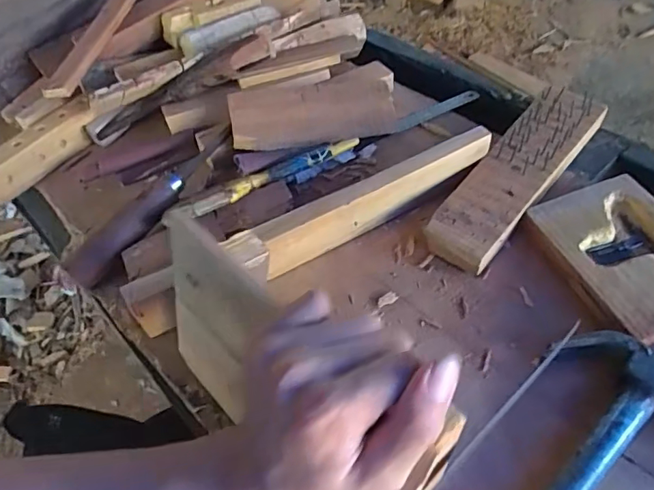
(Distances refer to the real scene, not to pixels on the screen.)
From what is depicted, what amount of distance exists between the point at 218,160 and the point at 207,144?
0.80 inches

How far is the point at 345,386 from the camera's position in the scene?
8.96 inches

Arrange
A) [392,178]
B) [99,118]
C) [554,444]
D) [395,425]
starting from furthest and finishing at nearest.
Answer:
[99,118]
[392,178]
[554,444]
[395,425]

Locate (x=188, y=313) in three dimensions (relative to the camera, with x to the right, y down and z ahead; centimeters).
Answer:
(-9.8, 4.9, 36.6)

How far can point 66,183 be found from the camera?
0.58 m

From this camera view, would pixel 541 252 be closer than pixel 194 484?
No

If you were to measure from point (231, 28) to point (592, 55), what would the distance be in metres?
1.56

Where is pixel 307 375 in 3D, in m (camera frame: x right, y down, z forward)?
(-0.009, 0.059, 0.234)

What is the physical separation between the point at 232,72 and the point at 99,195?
202mm

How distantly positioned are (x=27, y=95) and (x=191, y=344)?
0.47 m

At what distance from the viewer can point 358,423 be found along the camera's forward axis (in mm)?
223

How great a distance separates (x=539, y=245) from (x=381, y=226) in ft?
0.47

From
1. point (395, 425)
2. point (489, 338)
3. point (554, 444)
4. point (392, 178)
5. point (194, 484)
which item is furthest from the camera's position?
point (392, 178)

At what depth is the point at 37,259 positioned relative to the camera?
1469 millimetres

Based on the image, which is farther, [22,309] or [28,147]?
[22,309]

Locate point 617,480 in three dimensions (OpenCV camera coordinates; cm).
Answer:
(18.9, 15.3, 33.6)

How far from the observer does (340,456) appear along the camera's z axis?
0.740 feet

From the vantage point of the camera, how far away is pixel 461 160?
1.625 feet

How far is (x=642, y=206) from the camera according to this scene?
455mm

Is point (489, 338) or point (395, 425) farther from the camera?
point (489, 338)

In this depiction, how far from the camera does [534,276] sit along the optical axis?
43.9 cm

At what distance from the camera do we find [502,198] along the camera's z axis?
0.47 m

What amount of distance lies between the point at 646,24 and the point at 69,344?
6.970 feet
